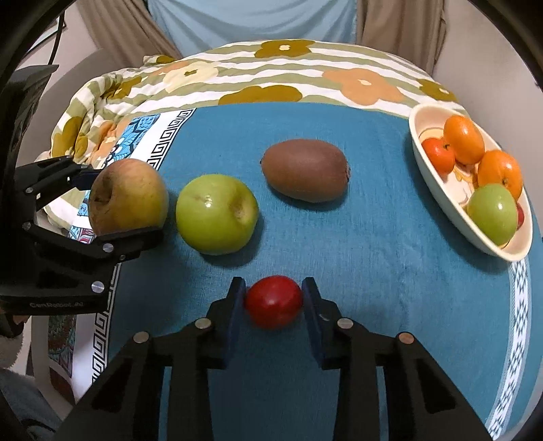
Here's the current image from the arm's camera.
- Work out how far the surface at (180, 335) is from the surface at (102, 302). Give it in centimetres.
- Best guess: 5.1 cm.
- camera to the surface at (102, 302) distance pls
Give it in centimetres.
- The camera is 7.4 cm from the surface at (102, 302).
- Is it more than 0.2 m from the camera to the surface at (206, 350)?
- no
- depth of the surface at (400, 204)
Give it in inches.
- Around 5.9 in.
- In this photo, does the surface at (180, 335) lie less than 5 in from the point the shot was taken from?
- yes
